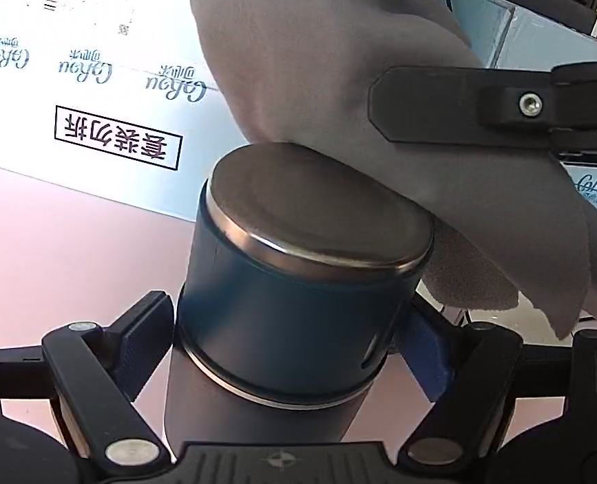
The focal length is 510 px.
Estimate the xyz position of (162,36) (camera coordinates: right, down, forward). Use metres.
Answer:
(-0.113, -0.169, 0.392)

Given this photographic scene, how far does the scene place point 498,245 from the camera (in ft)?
0.417

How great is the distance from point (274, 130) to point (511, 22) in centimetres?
32.7

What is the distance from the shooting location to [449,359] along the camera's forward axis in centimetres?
10.4

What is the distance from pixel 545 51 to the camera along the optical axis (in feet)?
1.276

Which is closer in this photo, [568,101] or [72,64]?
[568,101]

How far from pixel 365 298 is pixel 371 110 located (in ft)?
0.153

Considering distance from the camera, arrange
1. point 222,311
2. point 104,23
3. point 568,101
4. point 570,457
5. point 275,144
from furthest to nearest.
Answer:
point 104,23 → point 275,144 → point 222,311 → point 568,101 → point 570,457

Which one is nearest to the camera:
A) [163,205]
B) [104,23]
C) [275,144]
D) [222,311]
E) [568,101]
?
[568,101]

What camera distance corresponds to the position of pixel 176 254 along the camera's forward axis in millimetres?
452

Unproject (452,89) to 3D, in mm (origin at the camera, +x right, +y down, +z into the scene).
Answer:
(37, -35, 114)

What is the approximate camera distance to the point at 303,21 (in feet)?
0.415

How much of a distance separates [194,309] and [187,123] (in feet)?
1.122

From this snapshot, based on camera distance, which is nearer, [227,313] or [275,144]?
[227,313]

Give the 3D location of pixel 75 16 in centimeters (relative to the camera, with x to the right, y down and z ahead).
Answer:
(-19.3, -19.1, 38.2)

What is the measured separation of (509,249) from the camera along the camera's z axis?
0.414 ft

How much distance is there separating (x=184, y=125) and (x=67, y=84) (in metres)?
0.117

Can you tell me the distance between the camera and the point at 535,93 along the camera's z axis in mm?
102

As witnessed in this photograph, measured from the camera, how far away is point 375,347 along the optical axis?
0.122 m

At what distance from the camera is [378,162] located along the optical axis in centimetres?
13.3

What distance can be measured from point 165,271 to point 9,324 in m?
0.143

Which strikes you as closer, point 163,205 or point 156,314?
point 156,314
